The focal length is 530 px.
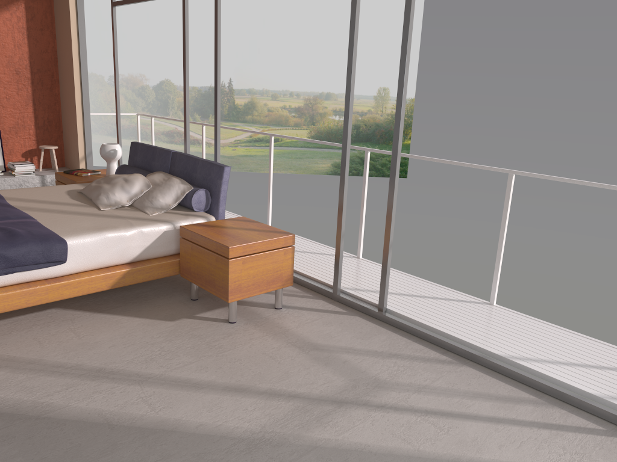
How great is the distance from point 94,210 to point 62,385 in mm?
1693

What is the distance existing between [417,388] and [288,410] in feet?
2.45

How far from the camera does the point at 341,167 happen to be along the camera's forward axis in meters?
3.84

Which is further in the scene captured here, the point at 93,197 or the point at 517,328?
the point at 93,197

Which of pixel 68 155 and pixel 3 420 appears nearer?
pixel 3 420

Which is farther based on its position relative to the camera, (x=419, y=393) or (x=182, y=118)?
(x=182, y=118)

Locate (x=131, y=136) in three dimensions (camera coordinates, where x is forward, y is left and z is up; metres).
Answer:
(23.81, 7.91, 4.23)

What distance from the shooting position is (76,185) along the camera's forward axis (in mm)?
5052

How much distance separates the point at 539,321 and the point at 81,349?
3.01m

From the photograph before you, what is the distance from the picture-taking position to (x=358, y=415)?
2669mm

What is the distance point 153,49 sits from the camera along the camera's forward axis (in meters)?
22.9

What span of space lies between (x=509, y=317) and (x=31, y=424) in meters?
3.00

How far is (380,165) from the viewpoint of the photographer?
24735 mm

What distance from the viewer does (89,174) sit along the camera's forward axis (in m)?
5.62

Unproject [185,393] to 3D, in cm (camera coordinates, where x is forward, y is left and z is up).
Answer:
(279, 64, -85)

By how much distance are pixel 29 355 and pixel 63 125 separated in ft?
17.7

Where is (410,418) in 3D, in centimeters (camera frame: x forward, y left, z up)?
(267, -51, -94)

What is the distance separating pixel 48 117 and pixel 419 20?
1929 cm

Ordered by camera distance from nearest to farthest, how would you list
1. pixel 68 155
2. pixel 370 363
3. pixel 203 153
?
pixel 370 363 < pixel 203 153 < pixel 68 155

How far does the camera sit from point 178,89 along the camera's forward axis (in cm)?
2338

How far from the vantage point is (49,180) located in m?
7.15

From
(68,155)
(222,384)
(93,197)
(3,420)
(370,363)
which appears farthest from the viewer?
(68,155)

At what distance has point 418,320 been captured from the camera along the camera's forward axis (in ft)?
11.9
